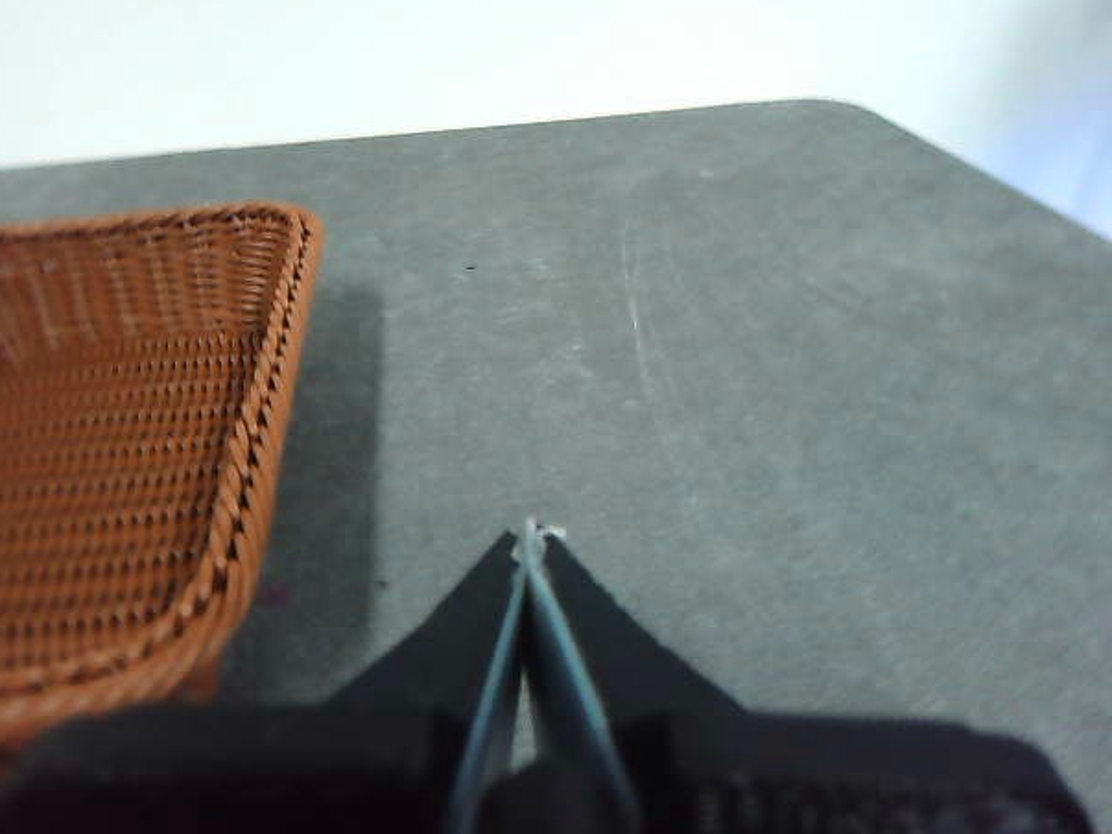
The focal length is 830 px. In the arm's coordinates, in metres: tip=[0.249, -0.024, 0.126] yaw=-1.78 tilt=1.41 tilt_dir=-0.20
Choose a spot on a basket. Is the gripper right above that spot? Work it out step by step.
Basket: at (100, 449)
Spot straight below the gripper: below the picture
Error right in the picture ~ -0.183 m
Error up in the picture ~ 0.179 m
Picture right, in the arm's axes = (cos(yaw), sin(yaw)) = (cos(-1.78), sin(-1.78)) = (-0.208, -0.978)
Picture up, in the arm's axes = (-sin(yaw), cos(yaw)) = (0.978, -0.208)
Move = error right * picture right + error up * picture up = -0.183 * (-0.208, -0.978) + 0.179 * (0.978, -0.208) = (0.213, 0.142) m
Target = tip + move = (0.249, -0.024) + (0.213, 0.142) = (0.462, 0.118) m
Distance to move = sqrt(0.213**2 + 0.142**2) = 0.256 m
Lined up (within 0.02 m)? 0.256 >= 0.02, so no
